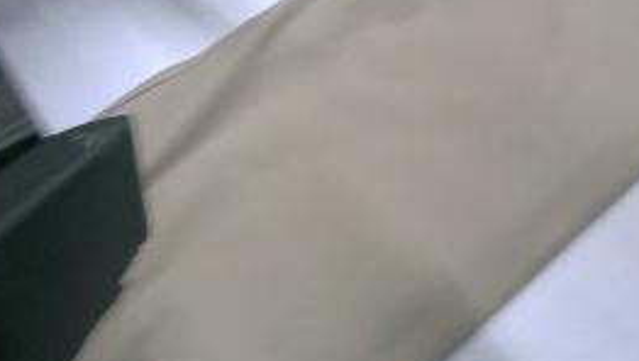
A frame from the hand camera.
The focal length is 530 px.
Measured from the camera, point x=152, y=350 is 172 millimetres away.
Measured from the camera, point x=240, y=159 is 208 millimetres away.
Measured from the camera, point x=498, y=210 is 174 millimetres away.
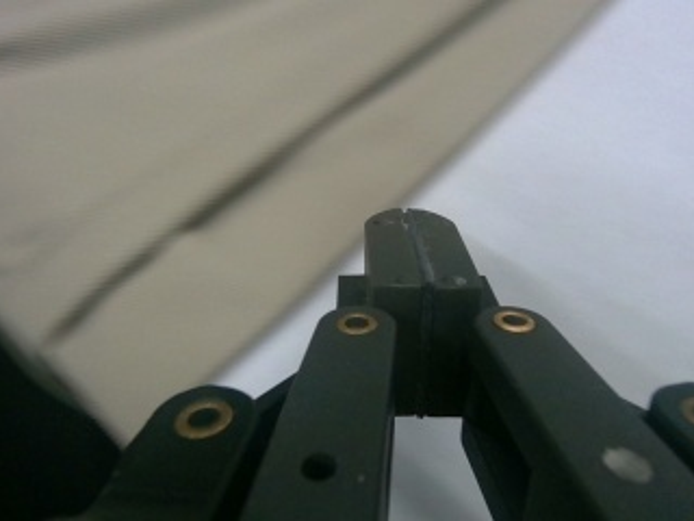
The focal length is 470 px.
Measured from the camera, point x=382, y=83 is 164 millimetres away.
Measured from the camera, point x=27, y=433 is 113 millimetres away.
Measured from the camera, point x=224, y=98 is 171 millimetres away.
